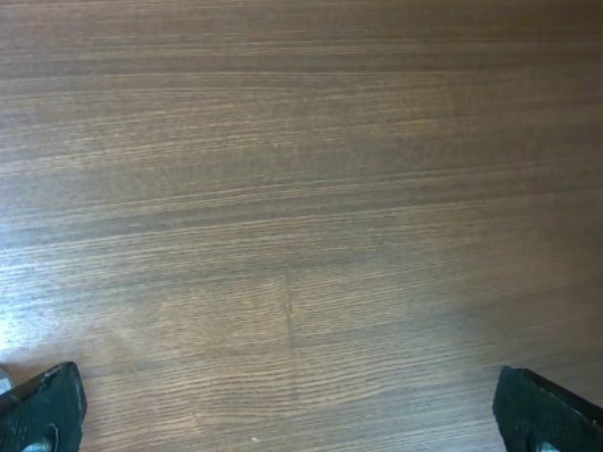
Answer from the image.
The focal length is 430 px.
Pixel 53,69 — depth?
approximately 33.8 centimetres
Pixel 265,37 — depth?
approximately 36.7 centimetres
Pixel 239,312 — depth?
approximately 32.3 centimetres
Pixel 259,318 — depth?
approximately 32.3 centimetres
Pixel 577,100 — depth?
approximately 39.5 centimetres
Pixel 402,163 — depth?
approximately 36.1 centimetres
